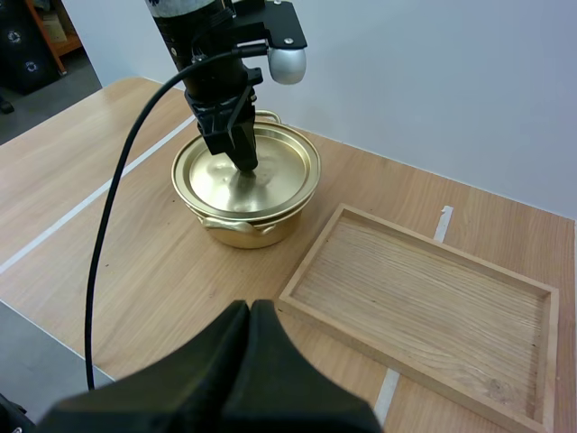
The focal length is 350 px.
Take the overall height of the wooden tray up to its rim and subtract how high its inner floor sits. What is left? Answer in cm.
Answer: 1.6 cm
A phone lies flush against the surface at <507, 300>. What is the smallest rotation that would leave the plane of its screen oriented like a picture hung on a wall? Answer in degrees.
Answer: 89°
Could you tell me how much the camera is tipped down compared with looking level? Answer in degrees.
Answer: 49°
